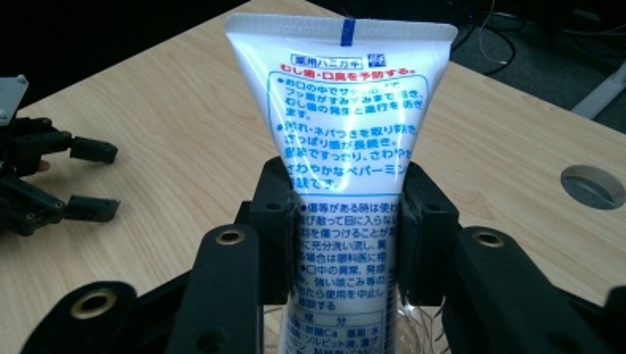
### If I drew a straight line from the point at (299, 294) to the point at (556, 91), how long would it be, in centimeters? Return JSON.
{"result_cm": 163.0}

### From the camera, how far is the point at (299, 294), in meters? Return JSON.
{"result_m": 0.087}

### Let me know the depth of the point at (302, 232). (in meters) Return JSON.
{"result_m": 0.085}

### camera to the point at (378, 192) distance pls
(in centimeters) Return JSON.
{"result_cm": 8.4}

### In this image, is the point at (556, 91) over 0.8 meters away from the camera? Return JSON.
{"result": true}

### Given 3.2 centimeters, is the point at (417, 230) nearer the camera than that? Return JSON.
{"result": false}

